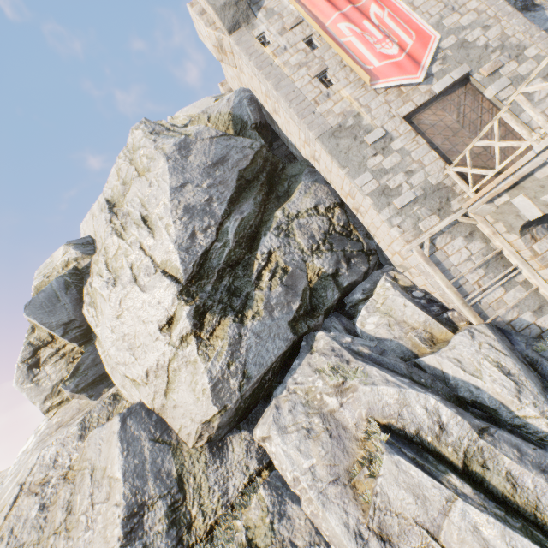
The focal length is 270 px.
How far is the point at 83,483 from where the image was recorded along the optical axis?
30.8 ft

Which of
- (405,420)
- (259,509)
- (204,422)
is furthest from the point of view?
(204,422)

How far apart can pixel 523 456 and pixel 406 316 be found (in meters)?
4.36

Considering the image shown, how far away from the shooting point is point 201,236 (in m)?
9.93

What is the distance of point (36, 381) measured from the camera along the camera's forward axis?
14.8m

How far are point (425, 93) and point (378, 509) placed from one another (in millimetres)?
13202

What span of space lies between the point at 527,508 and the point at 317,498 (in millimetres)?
4244

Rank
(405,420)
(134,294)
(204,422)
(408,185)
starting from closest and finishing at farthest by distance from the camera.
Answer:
(405,420) < (204,422) < (408,185) < (134,294)

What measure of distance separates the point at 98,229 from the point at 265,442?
42.5ft

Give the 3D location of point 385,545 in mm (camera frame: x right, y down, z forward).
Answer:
(2370, 5767, 5812)

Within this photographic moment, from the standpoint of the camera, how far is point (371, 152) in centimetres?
1017

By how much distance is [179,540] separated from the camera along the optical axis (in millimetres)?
7320

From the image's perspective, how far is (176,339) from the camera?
9031mm

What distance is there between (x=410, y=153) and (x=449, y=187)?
1851mm

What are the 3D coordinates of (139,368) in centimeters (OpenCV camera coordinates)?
(-506, 357, 1034)

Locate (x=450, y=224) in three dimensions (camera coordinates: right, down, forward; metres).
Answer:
(6.01, -1.67, 9.32)

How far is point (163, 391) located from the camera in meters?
10.1

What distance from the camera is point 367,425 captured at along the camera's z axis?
722cm

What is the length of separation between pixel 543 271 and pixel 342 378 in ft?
22.8

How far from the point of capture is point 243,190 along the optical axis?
11.8 meters

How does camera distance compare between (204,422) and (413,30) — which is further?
(413,30)

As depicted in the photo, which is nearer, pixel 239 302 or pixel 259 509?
pixel 259 509
